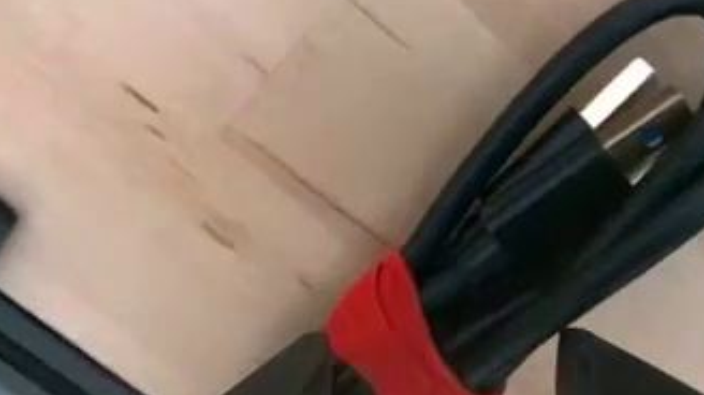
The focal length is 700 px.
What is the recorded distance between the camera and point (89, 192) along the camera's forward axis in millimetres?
141

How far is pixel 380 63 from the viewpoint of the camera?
0.415 ft

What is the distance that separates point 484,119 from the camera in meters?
0.128

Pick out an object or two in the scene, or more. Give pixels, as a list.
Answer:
- red band (411, 355)

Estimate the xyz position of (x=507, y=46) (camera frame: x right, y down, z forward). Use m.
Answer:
(0.028, -0.026, 0.123)

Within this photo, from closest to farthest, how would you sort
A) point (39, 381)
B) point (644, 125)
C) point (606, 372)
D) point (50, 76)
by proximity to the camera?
point (606, 372) < point (644, 125) < point (50, 76) < point (39, 381)

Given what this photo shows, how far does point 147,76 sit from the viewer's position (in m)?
0.131

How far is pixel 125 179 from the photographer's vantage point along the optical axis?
5.50 inches

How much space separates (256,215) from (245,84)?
1.03 inches

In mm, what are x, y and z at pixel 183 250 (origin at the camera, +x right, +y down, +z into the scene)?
(-34, 11, 144)

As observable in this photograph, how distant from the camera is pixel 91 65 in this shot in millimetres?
132

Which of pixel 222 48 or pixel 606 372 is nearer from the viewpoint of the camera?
pixel 606 372

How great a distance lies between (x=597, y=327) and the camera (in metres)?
0.142

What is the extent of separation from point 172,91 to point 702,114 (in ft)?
0.300

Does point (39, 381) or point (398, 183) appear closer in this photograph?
point (398, 183)

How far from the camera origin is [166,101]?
0.436ft

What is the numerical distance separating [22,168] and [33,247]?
0.017m

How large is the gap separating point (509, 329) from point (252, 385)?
4.7 centimetres
